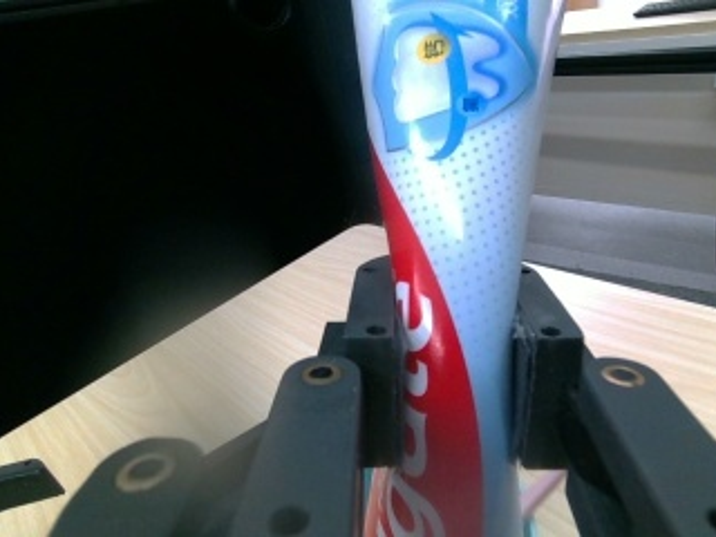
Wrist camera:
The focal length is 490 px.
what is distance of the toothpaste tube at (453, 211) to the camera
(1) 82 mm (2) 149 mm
1

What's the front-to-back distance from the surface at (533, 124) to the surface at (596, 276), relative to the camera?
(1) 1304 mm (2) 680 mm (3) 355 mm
1

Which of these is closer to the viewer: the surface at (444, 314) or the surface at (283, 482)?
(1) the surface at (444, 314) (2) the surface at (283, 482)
2

